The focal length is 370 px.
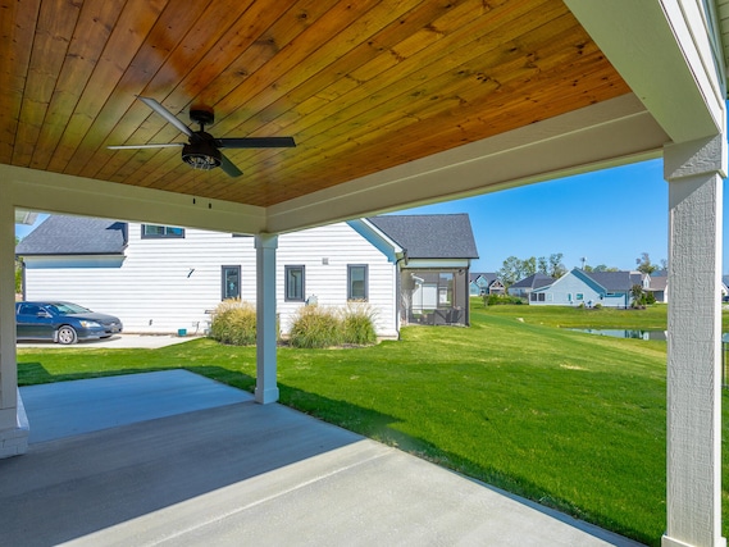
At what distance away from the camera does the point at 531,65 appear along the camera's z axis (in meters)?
1.87

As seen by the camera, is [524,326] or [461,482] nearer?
[461,482]

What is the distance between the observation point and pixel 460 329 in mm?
13597

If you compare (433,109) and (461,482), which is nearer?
(433,109)

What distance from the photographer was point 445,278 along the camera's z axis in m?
14.7

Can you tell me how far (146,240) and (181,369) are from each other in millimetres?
6585

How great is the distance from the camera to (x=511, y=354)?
29.9 ft

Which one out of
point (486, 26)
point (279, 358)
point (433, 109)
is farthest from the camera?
point (279, 358)

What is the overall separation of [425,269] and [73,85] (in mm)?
13442

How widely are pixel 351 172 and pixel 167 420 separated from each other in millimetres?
3753

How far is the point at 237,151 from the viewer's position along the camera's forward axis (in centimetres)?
314

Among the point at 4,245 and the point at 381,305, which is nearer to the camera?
the point at 4,245

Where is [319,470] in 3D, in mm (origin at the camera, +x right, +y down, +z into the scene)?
(-396, 1748, 3251)

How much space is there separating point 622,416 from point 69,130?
639cm

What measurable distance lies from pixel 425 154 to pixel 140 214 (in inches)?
135

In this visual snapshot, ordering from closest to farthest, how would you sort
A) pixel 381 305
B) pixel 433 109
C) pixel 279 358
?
pixel 433 109
pixel 279 358
pixel 381 305

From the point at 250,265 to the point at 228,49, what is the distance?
34.6 feet

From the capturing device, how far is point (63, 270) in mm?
12246

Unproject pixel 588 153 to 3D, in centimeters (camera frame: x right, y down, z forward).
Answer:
(144, -77, 235)

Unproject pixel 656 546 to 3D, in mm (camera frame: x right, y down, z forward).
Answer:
(1799, 1679, 2246)

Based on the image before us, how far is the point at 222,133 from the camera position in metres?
2.83

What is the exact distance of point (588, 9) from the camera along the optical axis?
95cm

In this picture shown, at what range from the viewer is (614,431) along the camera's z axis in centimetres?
409
